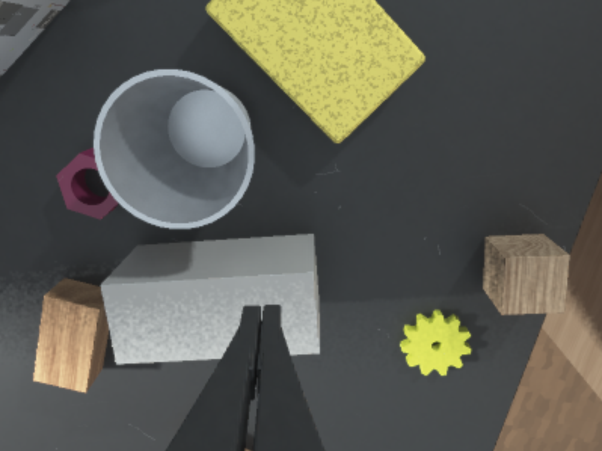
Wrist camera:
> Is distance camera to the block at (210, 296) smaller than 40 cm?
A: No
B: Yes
B: Yes
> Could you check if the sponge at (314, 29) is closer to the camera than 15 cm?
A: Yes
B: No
B: No
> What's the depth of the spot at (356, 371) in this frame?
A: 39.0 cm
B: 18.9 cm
A: 39.0 cm
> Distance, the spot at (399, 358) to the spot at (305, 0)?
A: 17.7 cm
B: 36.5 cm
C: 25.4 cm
C: 25.4 cm
